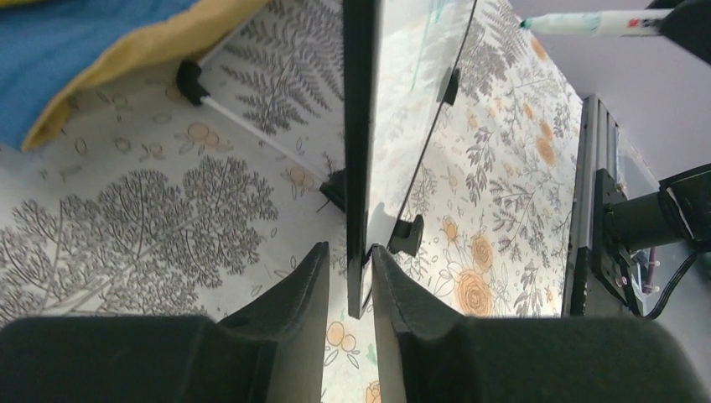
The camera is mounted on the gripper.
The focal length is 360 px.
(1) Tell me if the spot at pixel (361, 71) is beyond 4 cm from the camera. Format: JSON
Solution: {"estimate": true}
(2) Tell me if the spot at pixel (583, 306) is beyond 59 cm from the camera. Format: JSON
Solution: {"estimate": false}
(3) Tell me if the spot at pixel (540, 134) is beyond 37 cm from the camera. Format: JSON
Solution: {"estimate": true}
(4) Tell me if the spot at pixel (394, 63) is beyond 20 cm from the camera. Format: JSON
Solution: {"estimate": false}
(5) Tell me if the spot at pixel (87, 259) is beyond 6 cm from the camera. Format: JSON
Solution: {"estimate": true}
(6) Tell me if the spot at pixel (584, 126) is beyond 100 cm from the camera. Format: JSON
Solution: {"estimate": false}
